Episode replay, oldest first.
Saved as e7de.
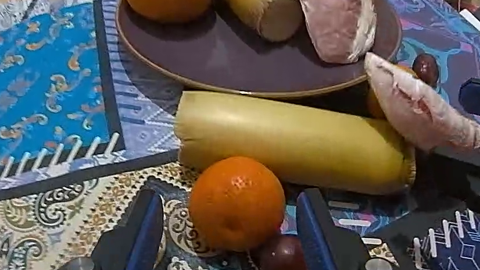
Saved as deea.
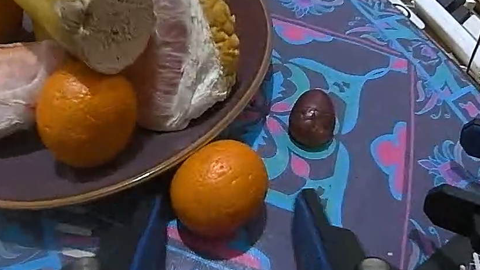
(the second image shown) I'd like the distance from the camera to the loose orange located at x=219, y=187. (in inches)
4.2

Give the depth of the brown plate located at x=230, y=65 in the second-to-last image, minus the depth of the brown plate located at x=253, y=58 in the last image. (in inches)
2.3

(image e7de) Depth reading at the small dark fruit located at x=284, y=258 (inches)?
4.9

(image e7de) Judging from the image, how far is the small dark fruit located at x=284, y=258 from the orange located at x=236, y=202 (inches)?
1.1

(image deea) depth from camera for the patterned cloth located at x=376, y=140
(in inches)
6.2

